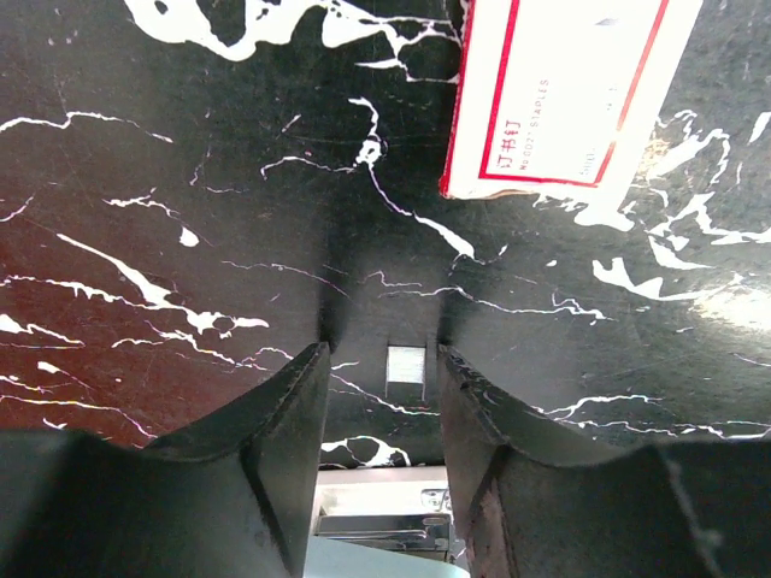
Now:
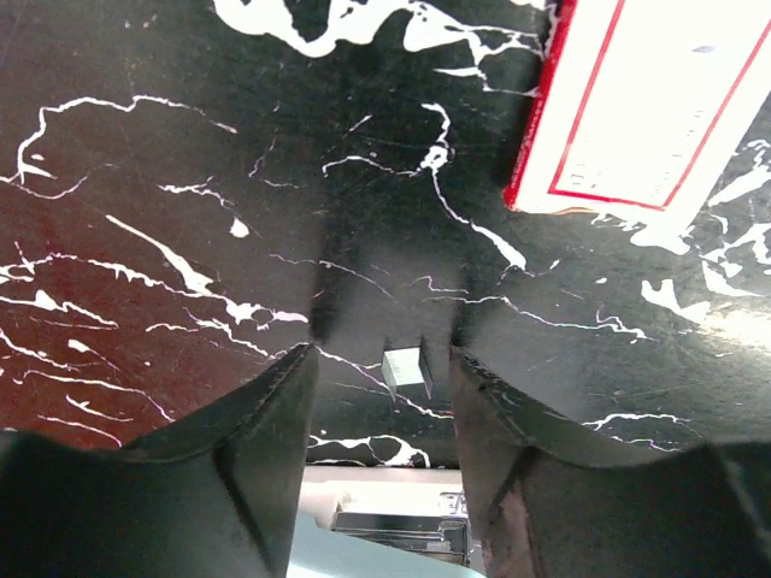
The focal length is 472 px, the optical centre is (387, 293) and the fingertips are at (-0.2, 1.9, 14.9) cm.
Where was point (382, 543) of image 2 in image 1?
[367, 545]
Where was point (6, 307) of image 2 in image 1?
out of view
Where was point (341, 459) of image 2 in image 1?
[322, 463]
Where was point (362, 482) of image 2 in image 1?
[343, 484]
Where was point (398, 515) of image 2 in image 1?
[381, 516]
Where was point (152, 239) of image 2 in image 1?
[105, 254]
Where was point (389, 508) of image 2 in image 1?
[372, 509]
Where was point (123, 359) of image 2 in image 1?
[94, 377]
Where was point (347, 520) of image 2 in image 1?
[331, 524]
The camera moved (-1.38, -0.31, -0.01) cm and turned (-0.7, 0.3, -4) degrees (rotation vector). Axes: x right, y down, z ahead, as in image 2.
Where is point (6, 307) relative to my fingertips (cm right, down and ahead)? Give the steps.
Match in image 1: out of view, so can't triangulate
Depth by eye ~ 16.3 cm
Right of the camera ~ -13.4 cm
Down from the camera ~ 0.5 cm
Offset = (right, down, depth) - fingertips = (-13.4, 0.5, 16.3) - (-0.2, 1.9, 14.9) = (-13.2, -1.4, 1.4) cm
Between the fingers? no
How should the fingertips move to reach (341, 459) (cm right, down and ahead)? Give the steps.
Match in image 1: (322, 463)
Lens distortion: small
Without the rotation = (322, 463) rotated by (0.7, -0.3, 4) degrees = (308, 452)
Shift in x = 308 - 341 = -33 px
Pixels from centre = 308 - 387 = -79 px
Depth = (focal length * move right - pixels from centre * move ahead) / shift = (472 * (-1.38) - (-79) * (-0.01)) / (-33) = (-651.36 - 0.79) / (-33) = -652.15 / (-33) = 19.8 cm
Right of the camera = (x - centre x) * depth / focal length = (341 - 387) * 19.8 / 472 = -1.9 cm
Down from the camera = (y - centre y) * depth / focal length = (459 - 293) * 19.8 / 472 = 7.0 cm
Offset = (right, down, depth) - fingertips = (-1.9, 7.0, 19.8) - (-0.2, 1.9, 14.9) = (-1.7, 5.1, 4.9) cm
Between the fingers? no
